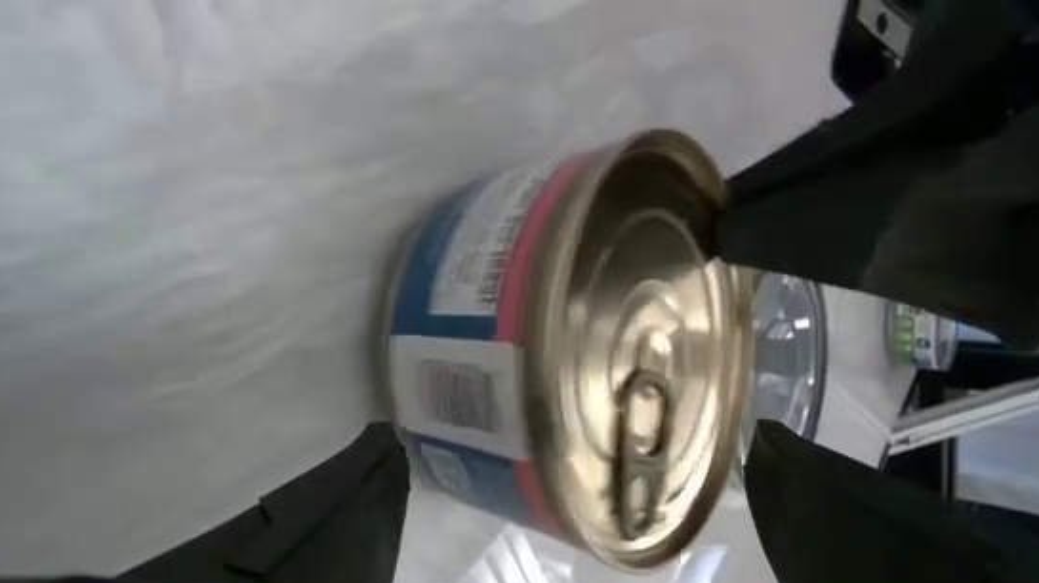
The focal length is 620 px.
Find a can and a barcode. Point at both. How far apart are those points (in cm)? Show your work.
Can: at (570, 332), depth ≈ 10.0 cm
Barcode: at (456, 383), depth ≈ 10.4 cm
Difference in the image plane ≈ 2.1 cm
Depth difference = 10.4 − 10.0 = 0.4 cm
Distance = √(difference in the image plane² + depth difference²) = √(2.1² + 0.4²) = 2.1 cm
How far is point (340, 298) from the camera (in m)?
0.117
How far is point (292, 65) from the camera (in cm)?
10.6
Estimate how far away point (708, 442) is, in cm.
13.6
